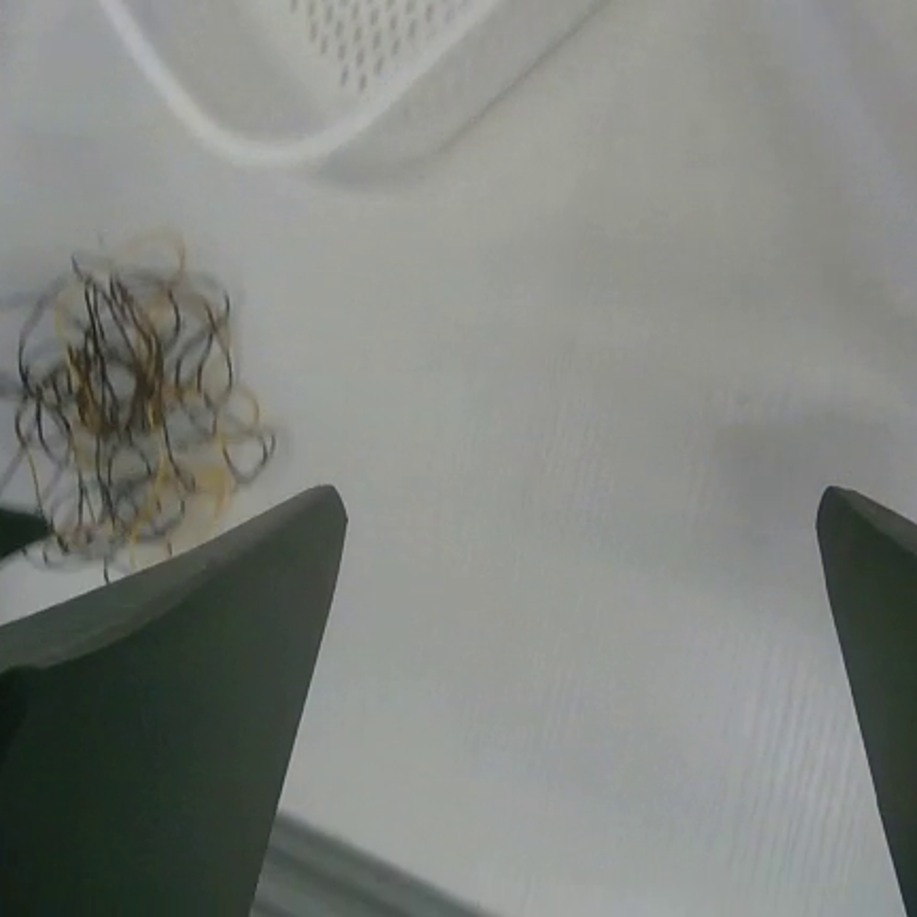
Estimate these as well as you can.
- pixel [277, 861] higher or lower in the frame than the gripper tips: lower
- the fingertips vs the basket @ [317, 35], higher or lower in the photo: lower
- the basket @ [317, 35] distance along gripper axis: 34.1 cm
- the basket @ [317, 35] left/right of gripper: left
